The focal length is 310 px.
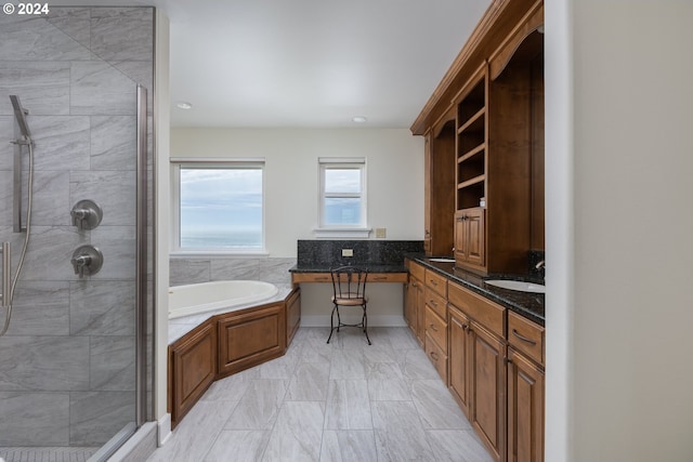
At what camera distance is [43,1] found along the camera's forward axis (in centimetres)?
162

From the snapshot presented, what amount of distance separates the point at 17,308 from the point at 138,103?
1180mm

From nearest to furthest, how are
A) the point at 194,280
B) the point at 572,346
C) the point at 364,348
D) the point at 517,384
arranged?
the point at 572,346 < the point at 517,384 < the point at 364,348 < the point at 194,280

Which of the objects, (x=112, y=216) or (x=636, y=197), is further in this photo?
(x=112, y=216)

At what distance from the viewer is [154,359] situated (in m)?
1.69

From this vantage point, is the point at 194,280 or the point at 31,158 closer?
the point at 31,158

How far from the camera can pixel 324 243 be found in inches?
152

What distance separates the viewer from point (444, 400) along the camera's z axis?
2137 millimetres

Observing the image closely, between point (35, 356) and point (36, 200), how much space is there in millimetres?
795

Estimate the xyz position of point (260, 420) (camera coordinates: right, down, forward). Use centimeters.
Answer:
(-54, 118, 193)

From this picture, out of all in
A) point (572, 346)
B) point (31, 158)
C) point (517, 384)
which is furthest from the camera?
point (31, 158)

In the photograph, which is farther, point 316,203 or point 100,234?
point 316,203

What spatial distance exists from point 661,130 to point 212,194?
401 centimetres

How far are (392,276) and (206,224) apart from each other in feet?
7.93

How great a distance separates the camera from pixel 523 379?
3.97 feet

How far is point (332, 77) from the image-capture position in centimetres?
251

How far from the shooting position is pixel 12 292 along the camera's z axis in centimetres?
147

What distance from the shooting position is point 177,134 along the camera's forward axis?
3816 mm

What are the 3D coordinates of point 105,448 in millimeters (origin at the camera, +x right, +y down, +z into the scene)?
(-1151, 1040, 1479)

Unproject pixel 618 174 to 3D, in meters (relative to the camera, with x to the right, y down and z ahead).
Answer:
(0.72, -0.15, 0.82)

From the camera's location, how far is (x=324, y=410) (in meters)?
2.03

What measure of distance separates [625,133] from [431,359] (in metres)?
2.27

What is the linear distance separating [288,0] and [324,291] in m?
2.97
